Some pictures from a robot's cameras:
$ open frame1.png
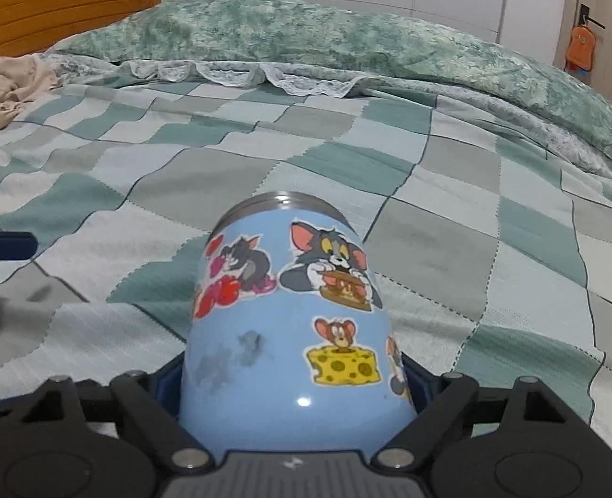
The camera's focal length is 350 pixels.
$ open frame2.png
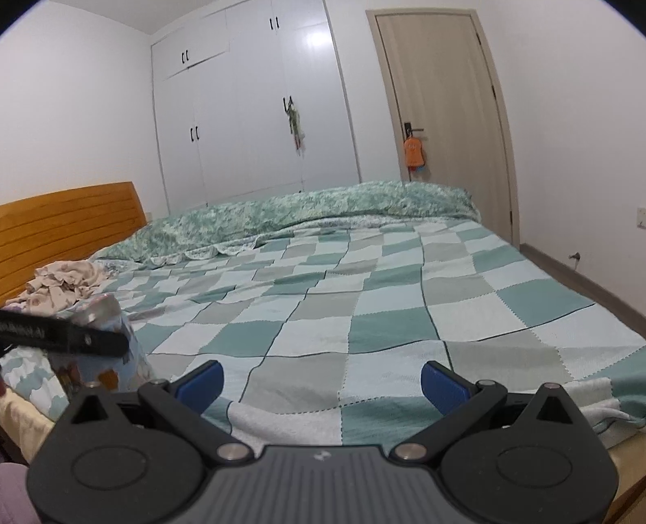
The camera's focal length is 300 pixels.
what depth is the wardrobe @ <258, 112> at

215.1 cm

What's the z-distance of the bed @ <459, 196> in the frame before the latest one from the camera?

31.3 cm

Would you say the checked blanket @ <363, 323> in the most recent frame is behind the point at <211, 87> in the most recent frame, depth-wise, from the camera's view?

No

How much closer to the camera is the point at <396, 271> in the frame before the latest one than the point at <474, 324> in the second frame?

7.8 cm

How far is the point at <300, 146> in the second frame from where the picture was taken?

217.3 cm

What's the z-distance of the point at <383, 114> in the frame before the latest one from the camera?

46.8 cm

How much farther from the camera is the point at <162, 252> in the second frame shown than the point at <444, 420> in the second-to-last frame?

118.0 cm

